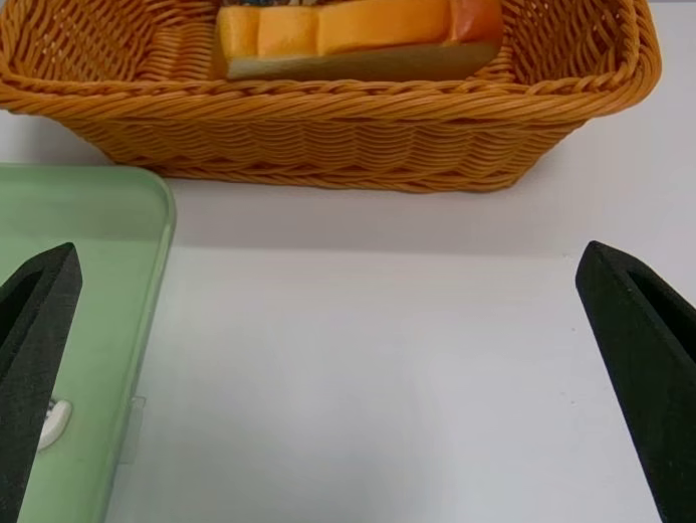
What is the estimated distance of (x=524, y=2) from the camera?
40.2 centimetres

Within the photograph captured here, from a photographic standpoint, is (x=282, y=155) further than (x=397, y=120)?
Yes

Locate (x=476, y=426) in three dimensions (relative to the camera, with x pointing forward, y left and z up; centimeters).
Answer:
(27.7, -5.3, -6.9)

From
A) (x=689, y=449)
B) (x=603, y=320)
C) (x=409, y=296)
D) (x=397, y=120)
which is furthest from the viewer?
(x=409, y=296)

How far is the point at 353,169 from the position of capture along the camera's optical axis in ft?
1.11

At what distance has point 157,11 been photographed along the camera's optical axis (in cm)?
41.7

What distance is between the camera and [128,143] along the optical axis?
0.32 meters

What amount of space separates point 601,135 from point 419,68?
0.14 metres

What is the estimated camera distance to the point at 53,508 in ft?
0.82

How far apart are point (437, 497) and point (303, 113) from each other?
163 millimetres

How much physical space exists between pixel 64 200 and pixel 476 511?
261 mm

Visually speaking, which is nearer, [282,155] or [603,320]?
[603,320]

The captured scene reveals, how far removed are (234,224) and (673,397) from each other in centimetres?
27.3

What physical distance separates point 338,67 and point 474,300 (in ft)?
0.41

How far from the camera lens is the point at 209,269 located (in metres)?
0.33

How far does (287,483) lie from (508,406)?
99mm

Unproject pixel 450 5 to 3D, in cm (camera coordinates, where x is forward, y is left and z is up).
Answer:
(28.3, -4.1, 10.6)

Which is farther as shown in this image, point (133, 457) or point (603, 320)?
point (133, 457)

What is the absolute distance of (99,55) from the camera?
36.5cm

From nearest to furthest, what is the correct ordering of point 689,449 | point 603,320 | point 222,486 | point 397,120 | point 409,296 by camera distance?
point 689,449, point 603,320, point 222,486, point 397,120, point 409,296

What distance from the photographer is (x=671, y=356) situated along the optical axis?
9.3 centimetres

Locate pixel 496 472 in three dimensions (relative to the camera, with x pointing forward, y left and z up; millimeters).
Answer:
(266, -59, -85)

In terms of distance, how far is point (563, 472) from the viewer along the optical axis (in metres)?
0.27
